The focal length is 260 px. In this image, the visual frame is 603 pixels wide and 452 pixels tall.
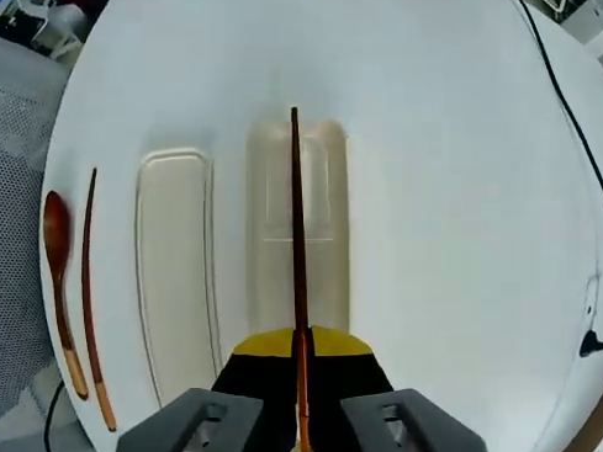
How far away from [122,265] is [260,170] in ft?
0.38

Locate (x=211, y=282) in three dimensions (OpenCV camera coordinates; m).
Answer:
(-0.054, 0.035, 0.149)

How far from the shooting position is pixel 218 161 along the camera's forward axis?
0.504 ft

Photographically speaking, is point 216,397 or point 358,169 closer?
point 216,397

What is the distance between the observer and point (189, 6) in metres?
0.16

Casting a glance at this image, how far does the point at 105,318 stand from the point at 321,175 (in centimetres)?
18.6

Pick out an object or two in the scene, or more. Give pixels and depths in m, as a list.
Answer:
- table (419,147): 0.158 m

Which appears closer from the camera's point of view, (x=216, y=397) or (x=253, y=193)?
(x=216, y=397)

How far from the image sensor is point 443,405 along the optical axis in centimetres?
14.7

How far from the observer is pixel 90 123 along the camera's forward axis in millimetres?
154

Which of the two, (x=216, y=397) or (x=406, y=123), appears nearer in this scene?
(x=216, y=397)

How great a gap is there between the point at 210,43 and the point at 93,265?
0.19 meters

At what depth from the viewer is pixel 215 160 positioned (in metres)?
0.15

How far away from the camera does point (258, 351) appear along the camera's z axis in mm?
91

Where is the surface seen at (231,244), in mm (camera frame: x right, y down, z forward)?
(-42, 11, 151)

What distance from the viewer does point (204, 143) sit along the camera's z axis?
15.4 cm

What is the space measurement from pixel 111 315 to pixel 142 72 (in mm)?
194

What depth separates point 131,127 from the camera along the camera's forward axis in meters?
0.15
